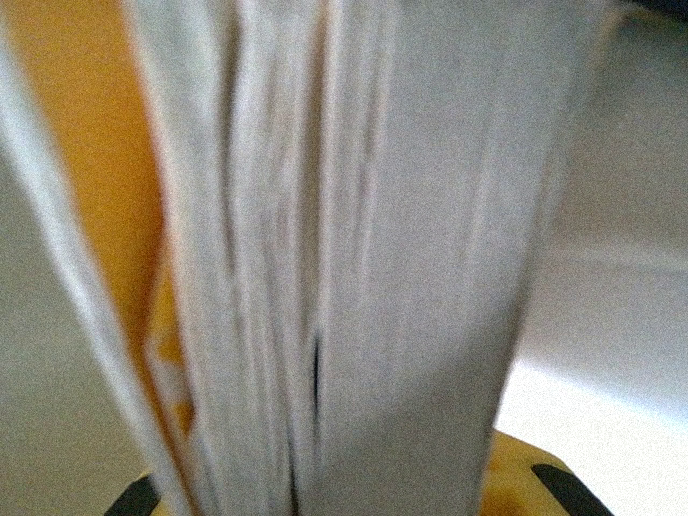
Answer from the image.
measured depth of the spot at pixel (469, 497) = 58 mm
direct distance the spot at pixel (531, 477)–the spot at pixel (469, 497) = 10 mm
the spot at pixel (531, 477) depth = 60 mm
